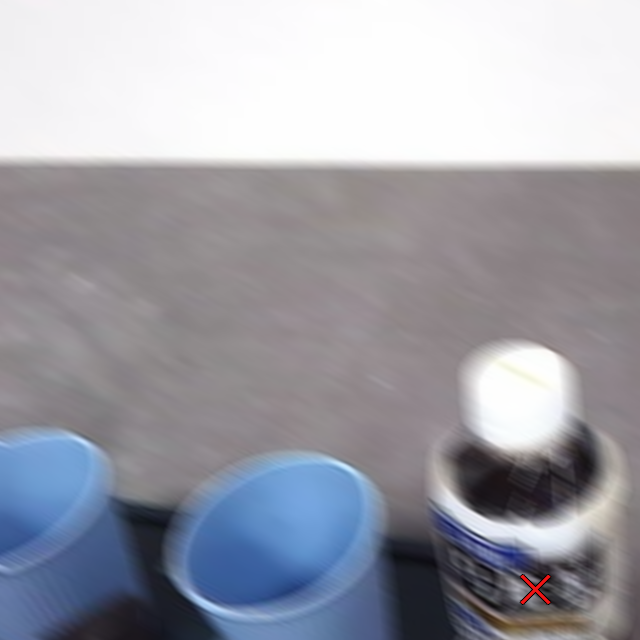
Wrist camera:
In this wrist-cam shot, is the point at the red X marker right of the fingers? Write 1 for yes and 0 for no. 1
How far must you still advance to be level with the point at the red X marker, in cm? 13.6
